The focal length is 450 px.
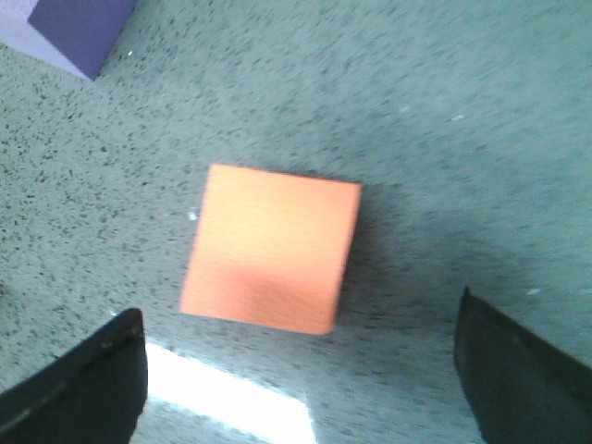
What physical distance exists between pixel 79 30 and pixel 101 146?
5.9 centimetres

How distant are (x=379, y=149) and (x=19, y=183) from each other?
195 mm

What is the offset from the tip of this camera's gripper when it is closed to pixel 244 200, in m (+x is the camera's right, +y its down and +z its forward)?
(-0.022, -0.036, 0.061)

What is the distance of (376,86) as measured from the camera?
247 millimetres

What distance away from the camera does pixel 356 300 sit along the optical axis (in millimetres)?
229

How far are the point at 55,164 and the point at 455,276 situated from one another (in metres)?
0.219

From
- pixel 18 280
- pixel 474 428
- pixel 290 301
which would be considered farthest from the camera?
pixel 18 280

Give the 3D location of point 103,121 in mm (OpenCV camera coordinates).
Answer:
(-105, -49, 253)

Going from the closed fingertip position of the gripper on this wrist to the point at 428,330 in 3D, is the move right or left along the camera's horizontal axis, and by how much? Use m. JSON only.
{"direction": "right", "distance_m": 0.063}

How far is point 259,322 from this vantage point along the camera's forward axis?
171 mm

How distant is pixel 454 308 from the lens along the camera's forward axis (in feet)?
0.739

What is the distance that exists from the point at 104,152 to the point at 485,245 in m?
0.206

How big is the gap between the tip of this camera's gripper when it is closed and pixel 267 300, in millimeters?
56

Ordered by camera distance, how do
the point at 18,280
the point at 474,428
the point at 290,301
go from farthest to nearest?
the point at 18,280 → the point at 474,428 → the point at 290,301

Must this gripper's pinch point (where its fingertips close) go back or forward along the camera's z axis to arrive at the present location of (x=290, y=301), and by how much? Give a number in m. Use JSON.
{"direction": "forward", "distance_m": 0.054}

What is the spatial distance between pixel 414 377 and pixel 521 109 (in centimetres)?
14.8

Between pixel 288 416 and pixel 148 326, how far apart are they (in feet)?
0.271

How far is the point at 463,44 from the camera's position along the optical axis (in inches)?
9.76

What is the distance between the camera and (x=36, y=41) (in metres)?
0.220

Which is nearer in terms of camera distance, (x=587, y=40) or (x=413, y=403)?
(x=413, y=403)

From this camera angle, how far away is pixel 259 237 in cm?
17.5

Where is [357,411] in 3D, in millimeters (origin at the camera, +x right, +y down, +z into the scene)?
(31, 96, 220)

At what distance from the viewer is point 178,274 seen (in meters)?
0.237

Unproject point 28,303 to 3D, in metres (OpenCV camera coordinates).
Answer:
(-0.137, 0.048, 0.238)

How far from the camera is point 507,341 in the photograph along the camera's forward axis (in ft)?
0.294

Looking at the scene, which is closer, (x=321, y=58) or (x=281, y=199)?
(x=281, y=199)

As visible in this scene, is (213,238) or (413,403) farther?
(413,403)
